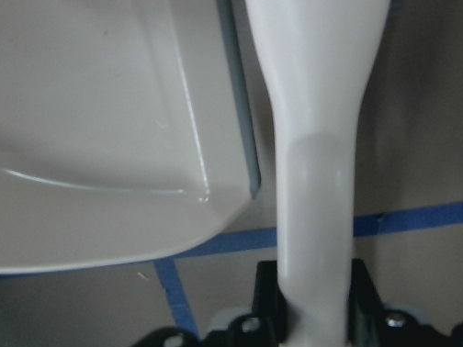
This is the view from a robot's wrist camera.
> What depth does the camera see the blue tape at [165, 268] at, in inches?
7.7 inches
